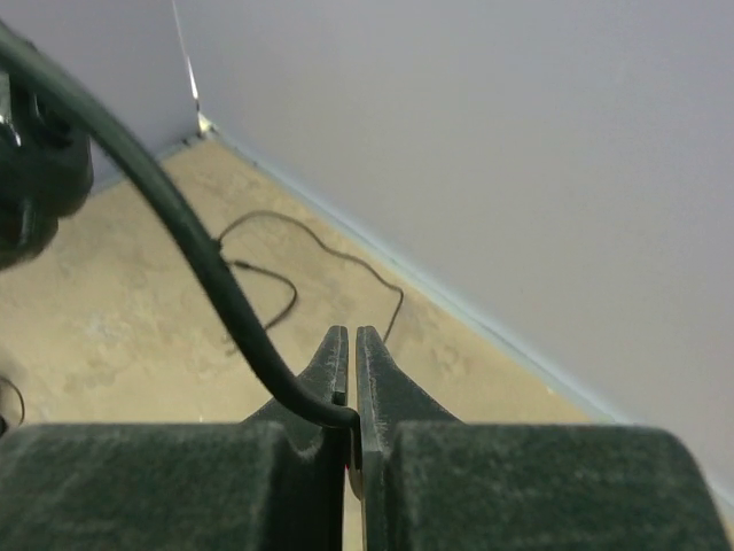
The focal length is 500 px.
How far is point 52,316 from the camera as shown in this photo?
636 mm

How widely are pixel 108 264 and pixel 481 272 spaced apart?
0.51m

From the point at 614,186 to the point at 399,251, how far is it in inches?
13.06

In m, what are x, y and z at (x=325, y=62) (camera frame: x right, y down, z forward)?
(-0.052, -0.262, 0.616)

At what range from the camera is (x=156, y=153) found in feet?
2.90

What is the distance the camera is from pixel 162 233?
740mm

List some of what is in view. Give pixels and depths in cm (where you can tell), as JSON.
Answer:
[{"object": "cable", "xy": [196, 246]}, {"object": "back wall", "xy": [551, 138], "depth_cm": 46.3}]

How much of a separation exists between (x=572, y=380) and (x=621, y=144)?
1.040 ft

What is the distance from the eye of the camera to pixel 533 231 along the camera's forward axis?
1.765 ft

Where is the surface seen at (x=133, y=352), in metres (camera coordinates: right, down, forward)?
(-0.292, 0.097, 0.612)

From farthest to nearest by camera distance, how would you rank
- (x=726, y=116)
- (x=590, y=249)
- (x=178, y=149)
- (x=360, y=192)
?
(x=178, y=149), (x=360, y=192), (x=590, y=249), (x=726, y=116)

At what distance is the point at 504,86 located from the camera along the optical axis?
0.47 metres

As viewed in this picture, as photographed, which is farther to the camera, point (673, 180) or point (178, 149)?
point (178, 149)

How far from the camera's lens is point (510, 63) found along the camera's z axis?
1.475 ft

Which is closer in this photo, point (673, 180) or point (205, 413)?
point (673, 180)

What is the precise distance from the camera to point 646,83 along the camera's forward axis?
0.38 metres

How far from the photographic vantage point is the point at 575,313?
563 mm

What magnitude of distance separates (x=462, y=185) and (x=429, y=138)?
0.07 meters
